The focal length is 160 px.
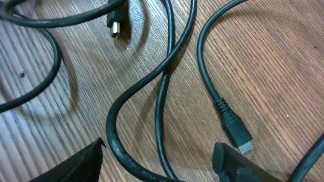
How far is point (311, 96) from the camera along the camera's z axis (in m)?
0.134

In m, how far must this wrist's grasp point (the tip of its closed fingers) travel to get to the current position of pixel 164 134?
0.038

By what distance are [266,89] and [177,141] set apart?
0.086m

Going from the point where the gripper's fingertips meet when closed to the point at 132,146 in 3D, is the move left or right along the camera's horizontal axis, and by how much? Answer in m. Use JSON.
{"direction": "left", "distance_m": 0.022}

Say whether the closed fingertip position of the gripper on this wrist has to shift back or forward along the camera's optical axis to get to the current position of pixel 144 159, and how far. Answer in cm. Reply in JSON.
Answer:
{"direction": "forward", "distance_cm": 3.5}

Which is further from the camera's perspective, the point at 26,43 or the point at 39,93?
the point at 26,43

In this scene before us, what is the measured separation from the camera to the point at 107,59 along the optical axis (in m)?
0.145

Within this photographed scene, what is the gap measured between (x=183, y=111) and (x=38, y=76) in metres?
0.130

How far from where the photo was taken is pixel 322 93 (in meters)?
0.134

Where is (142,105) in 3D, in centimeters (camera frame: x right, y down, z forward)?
(-1.5, 1.3, 13.7)

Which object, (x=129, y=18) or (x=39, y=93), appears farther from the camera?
(x=129, y=18)

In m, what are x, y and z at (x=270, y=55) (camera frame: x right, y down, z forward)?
(0.095, -0.030, 0.141)

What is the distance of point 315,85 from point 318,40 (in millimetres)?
41

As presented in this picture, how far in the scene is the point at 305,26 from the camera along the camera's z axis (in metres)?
0.144

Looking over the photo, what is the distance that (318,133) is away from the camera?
12.9 cm

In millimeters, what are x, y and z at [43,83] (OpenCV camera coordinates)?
(-91, -6, 127)

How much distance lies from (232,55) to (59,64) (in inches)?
5.93

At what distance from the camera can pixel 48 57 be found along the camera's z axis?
0.146 metres

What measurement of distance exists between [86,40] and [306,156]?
20.6 centimetres

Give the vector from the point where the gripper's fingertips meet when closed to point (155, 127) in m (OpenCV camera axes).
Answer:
(-0.004, -0.006, 0.037)

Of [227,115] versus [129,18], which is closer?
[227,115]

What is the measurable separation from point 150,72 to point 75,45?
0.246 ft

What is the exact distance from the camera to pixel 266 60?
14.0cm

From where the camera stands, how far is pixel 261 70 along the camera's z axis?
139mm

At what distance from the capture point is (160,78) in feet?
0.460
